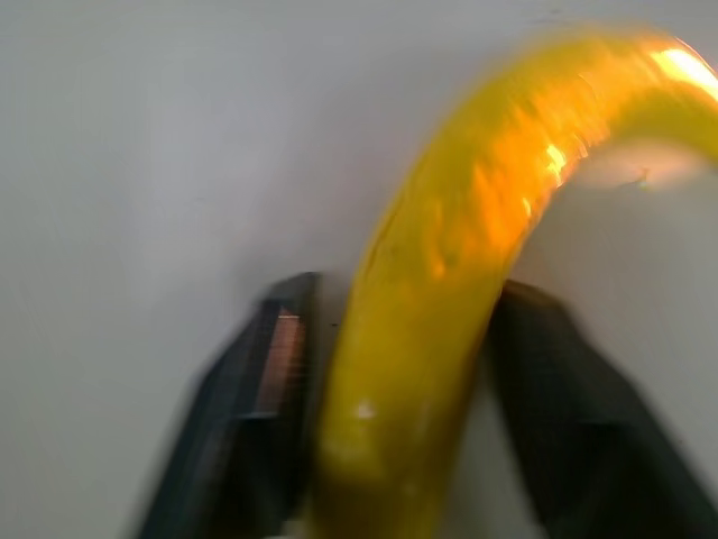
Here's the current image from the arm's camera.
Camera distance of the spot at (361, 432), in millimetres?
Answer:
About 68 millimetres
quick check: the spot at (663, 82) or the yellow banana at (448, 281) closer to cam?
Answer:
The yellow banana at (448, 281)
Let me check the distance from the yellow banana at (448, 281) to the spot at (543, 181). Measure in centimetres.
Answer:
About 3 centimetres
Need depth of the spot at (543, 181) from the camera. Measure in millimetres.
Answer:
About 78 millimetres
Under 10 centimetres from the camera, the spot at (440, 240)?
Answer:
Yep
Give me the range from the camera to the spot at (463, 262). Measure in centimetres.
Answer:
About 7 centimetres
